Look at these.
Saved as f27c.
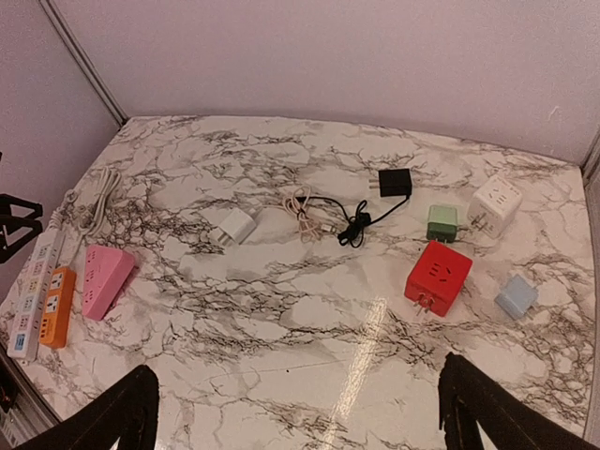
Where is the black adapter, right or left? Right
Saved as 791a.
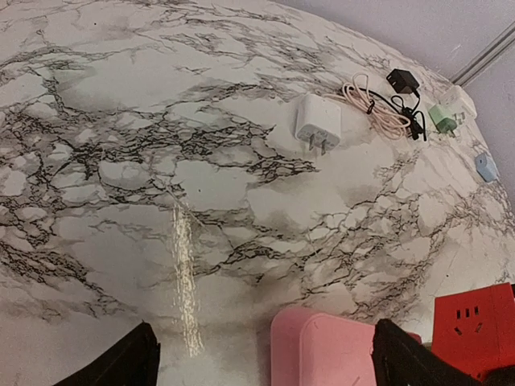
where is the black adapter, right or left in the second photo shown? Right
